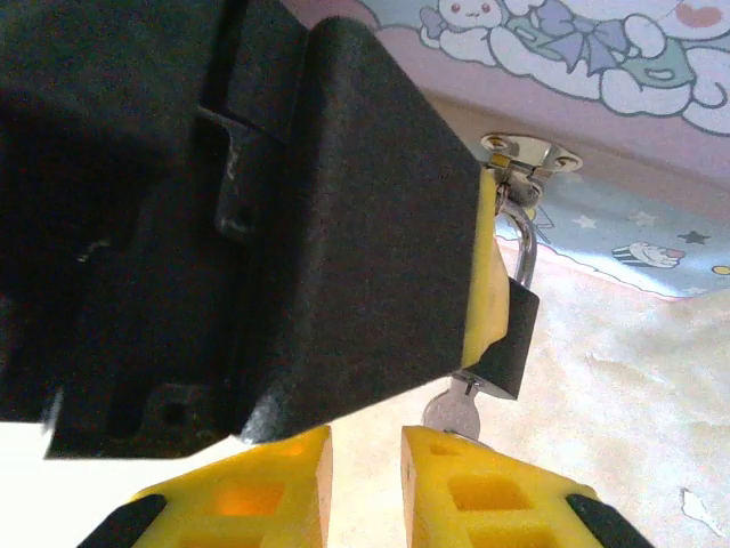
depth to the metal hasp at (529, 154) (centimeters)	10.8
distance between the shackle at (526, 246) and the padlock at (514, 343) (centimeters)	3.0
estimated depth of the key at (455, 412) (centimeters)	11.0
